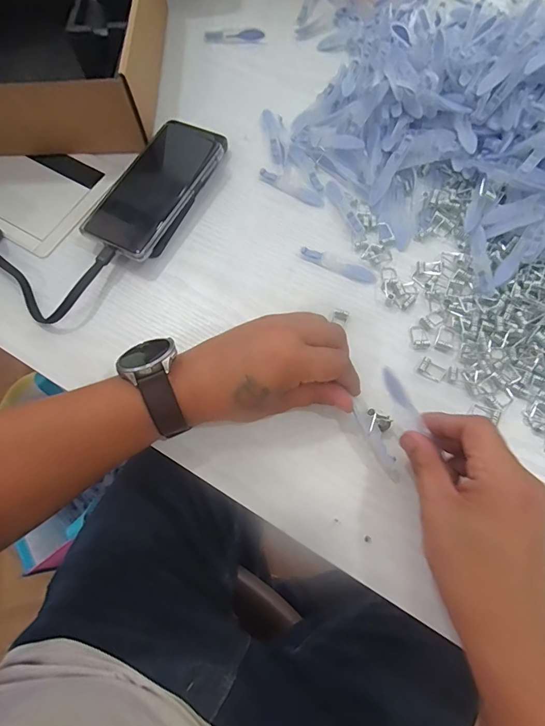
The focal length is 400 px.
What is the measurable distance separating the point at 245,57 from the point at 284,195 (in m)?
0.227

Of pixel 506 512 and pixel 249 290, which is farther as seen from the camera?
pixel 249 290

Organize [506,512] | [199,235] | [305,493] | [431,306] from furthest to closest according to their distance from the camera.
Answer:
[199,235] > [431,306] > [305,493] > [506,512]

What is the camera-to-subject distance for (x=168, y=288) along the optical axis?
0.393 m

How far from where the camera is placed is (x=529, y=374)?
34.5 cm

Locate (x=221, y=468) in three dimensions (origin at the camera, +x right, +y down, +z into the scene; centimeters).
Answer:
(-4.1, 8.6, 33.0)

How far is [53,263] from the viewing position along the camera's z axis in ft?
1.330

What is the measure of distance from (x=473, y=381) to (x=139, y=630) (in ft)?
1.299

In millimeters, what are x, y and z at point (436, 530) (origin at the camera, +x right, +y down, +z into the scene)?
(105, 107, 257)

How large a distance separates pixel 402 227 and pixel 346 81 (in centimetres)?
19.8

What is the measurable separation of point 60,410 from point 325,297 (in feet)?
0.799

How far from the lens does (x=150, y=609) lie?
1.345 ft

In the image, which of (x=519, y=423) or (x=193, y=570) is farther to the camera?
(x=193, y=570)

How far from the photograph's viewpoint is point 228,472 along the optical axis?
1.080ft

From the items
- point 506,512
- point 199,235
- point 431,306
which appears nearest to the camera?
point 506,512

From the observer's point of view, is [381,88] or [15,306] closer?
[15,306]

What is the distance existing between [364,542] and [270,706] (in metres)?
0.239

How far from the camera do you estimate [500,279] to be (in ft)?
1.214

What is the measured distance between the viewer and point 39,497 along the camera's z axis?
26.5 centimetres

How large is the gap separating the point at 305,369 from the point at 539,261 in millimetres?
249

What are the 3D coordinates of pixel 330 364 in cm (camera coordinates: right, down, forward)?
(4.4, 0.1, 30.1)

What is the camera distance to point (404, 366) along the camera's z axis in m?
0.358

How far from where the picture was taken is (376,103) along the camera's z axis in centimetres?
43.0
